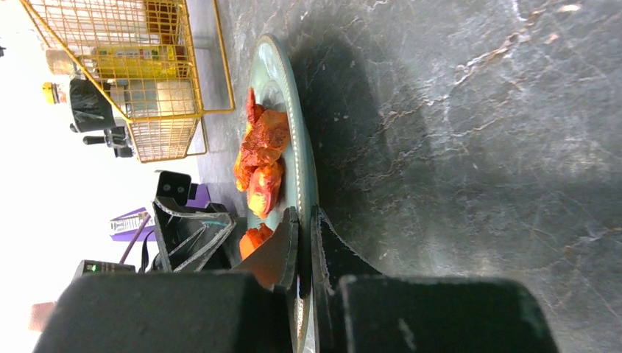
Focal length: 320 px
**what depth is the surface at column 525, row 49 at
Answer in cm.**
The surface at column 525, row 49 sits about 9 centimeters away.

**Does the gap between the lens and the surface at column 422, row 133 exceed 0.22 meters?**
no

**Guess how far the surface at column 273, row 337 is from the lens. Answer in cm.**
It's 5 centimeters away.

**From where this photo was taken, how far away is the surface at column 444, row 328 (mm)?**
30 millimeters or so.

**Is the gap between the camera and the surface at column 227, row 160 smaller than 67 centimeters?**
yes

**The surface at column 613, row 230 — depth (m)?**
0.08 meters.

